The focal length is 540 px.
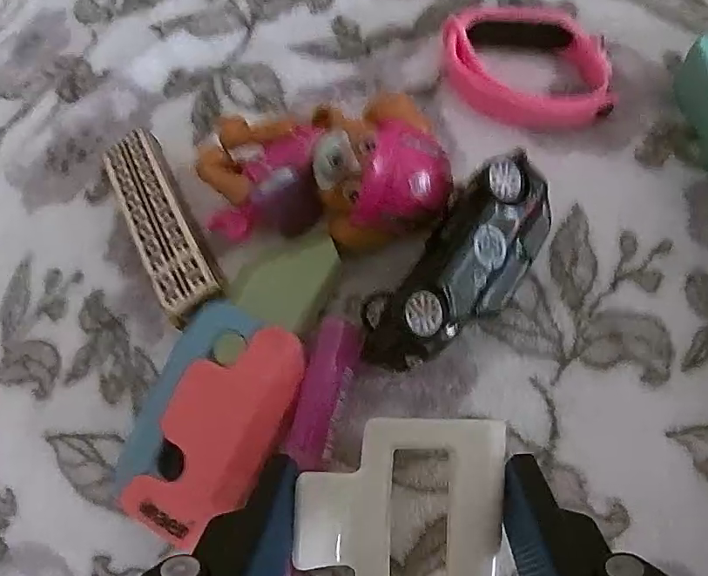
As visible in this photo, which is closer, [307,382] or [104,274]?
[307,382]

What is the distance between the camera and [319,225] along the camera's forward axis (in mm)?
173

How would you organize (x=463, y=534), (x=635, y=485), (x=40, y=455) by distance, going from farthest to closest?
1. (x=40, y=455)
2. (x=635, y=485)
3. (x=463, y=534)

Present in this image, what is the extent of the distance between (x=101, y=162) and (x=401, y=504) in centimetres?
17.9

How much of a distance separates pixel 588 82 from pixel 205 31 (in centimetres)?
16.7

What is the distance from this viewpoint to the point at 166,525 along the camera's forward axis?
13.3 cm

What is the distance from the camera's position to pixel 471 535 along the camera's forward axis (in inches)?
4.23

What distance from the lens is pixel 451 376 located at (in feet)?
0.508

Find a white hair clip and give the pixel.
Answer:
(402,531)

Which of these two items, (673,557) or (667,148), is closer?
(673,557)

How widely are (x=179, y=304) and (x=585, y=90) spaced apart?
0.163 m

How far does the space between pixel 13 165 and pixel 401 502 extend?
0.747ft

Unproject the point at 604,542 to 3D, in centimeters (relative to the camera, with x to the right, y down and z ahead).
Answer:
(4.3, 4.4, 7.8)

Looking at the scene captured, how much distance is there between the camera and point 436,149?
15.2 cm

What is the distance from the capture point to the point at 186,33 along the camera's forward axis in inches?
8.76

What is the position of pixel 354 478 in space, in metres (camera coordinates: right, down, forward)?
(0.000, 0.043, 0.117)

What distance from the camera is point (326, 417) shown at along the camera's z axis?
14.3 centimetres

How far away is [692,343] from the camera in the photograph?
0.146 meters
